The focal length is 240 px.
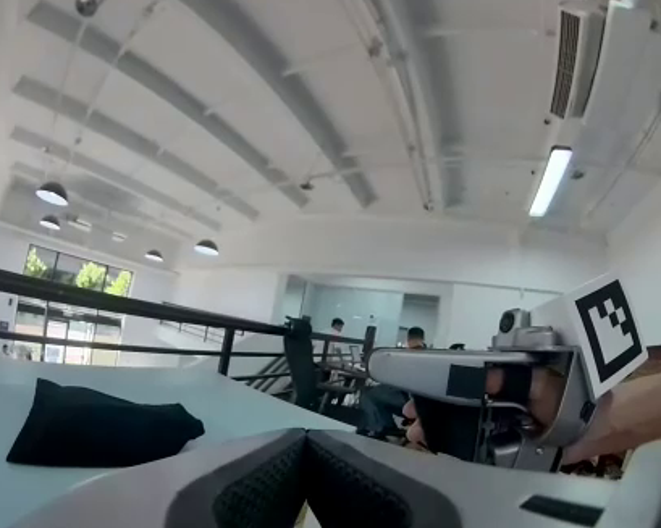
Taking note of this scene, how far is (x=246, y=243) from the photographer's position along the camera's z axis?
623.2 centimetres

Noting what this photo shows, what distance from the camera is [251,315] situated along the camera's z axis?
5427 millimetres

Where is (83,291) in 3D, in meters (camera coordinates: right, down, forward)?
(-1.006, 0.067, 0.713)

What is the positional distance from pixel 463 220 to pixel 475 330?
6.337ft

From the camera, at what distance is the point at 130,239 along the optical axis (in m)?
5.80

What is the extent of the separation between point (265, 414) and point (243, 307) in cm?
531.8

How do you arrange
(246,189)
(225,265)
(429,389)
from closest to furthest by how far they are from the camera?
1. (429,389)
2. (246,189)
3. (225,265)

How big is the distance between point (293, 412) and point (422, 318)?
514.1cm

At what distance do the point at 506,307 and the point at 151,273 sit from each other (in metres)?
8.60

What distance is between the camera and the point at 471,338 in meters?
3.58

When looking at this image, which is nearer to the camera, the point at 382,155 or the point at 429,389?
the point at 429,389

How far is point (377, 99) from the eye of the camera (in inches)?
106.21

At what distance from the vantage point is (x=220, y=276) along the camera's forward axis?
6223 mm

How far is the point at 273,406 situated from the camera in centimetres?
75.3

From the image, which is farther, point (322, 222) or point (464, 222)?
point (322, 222)

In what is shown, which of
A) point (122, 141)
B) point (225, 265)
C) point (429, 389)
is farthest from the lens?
point (225, 265)

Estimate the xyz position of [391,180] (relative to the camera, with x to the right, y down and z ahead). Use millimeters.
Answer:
(1034, -1424, 4114)

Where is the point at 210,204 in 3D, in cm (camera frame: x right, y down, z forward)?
(-278.1, -149.7, 542.4)

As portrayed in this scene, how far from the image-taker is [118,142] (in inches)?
128.80

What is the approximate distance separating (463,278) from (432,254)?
677 mm

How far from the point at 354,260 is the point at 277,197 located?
2.22 meters

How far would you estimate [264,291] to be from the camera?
18.064 ft

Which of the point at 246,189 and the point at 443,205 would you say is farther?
the point at 246,189
